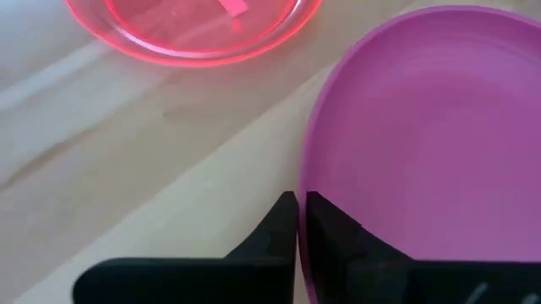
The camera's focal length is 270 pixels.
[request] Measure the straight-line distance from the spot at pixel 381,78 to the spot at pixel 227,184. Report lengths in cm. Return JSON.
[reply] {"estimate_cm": 9.8}
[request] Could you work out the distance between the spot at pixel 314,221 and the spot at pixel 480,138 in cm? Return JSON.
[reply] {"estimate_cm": 12.2}
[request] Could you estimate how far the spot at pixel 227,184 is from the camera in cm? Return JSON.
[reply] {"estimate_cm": 15.1}
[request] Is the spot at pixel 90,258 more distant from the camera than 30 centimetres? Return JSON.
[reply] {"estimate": false}
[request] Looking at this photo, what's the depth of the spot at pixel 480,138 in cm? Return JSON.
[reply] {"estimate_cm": 14.7}
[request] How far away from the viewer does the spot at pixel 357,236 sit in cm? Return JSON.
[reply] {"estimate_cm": 6.8}
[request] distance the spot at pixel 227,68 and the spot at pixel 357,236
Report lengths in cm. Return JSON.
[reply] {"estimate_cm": 13.2}
